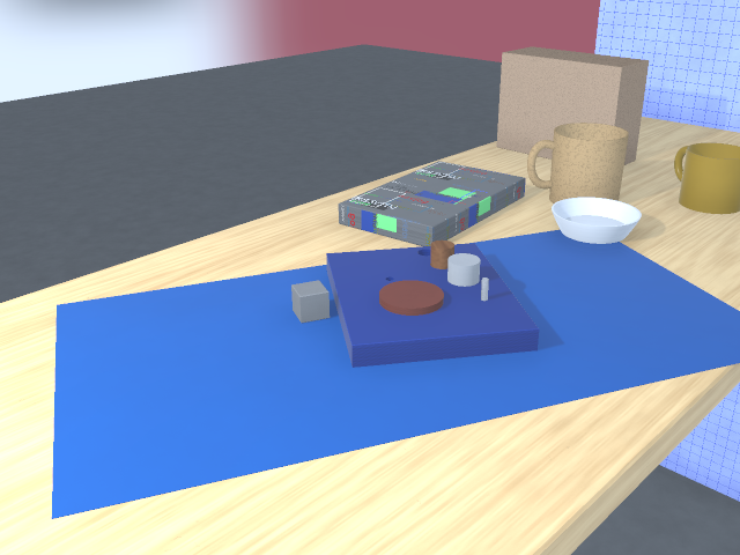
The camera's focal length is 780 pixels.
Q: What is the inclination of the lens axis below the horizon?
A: 25 degrees
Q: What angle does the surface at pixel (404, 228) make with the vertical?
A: 0 degrees
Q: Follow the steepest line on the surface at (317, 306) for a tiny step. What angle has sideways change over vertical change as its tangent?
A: 0 degrees
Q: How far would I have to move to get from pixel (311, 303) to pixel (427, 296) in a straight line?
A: 10 cm
